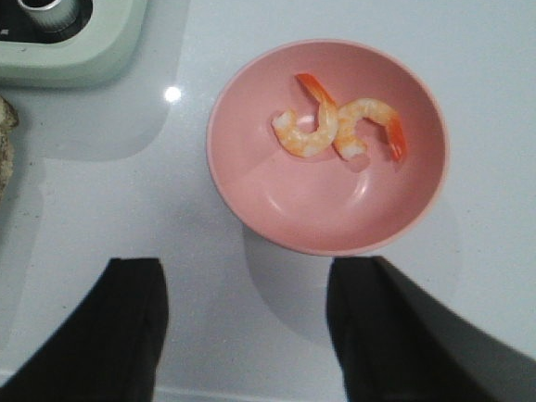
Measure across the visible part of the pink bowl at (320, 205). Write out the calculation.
Actual size: about 13.5 cm
Opposite edges: (207, 147), (448, 147)
Size in pixels = 448 - 207 = 241 px
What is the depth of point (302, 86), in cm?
30.3
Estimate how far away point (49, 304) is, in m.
0.296
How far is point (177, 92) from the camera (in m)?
0.345
